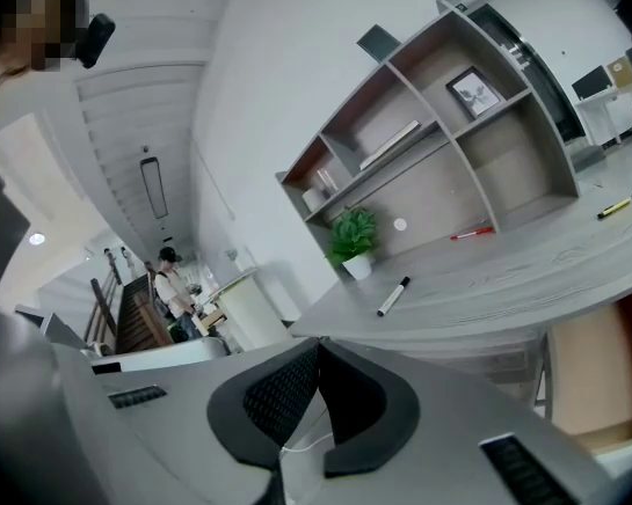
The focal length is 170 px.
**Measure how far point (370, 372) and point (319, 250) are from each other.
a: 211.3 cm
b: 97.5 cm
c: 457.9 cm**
b

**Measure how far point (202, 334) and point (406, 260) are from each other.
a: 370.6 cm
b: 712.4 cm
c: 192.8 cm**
c

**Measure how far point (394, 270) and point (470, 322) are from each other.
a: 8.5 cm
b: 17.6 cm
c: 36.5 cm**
c

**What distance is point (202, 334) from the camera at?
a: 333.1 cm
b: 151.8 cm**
b

